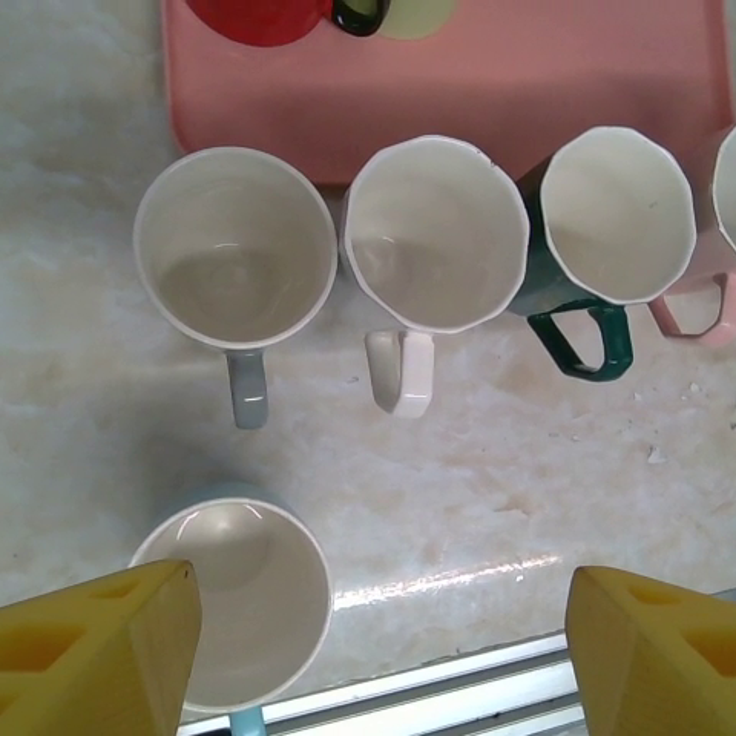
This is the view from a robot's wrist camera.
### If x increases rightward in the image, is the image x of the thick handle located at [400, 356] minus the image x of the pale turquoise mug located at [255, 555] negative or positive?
Positive

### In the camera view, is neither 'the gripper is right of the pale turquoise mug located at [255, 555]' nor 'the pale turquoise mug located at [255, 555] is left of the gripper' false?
Yes

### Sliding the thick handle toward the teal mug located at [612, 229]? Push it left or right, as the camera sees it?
Right

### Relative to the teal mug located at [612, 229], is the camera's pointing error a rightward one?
No

